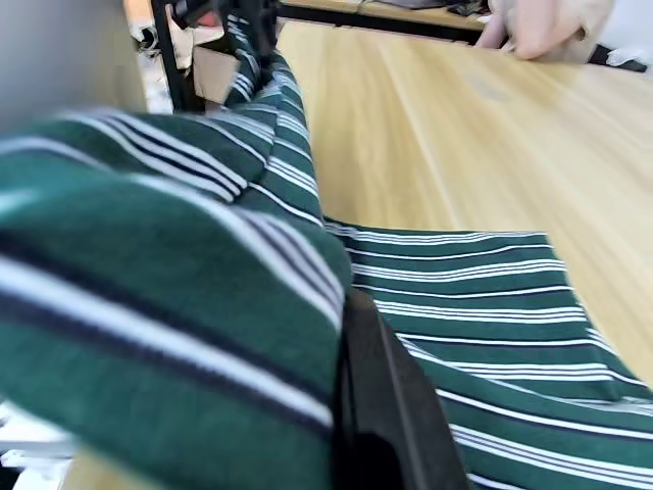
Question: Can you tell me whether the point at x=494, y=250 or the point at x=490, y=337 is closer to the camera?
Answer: the point at x=490, y=337

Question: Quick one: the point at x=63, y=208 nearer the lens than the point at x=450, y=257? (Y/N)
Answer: Y

